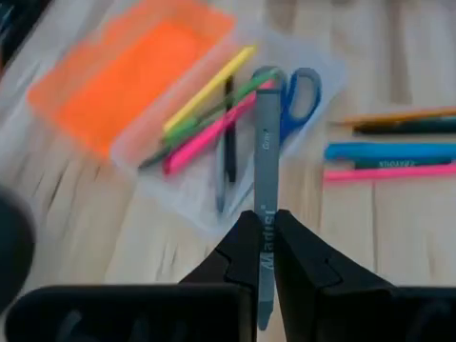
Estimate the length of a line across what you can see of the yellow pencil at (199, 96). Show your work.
Physical size ≈ 13.6 cm
Edges: (164, 131), (254, 45)
Size in pixels = sqrt((254 - 164)^2 + (131 - 45)^2) = 124 px
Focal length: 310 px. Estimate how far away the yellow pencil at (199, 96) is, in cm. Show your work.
Depth = focal length * physical size / size in pixels = 310 * 13.6 / 124 = 34.0 cm
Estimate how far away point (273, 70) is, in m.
0.33
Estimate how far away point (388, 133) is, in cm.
30.4
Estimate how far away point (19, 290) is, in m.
0.26
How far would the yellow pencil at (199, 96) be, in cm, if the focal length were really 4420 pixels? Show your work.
Depth = focal length * physical size / size in pixels = 4420 * 13.6 / 124 = 484.8 cm
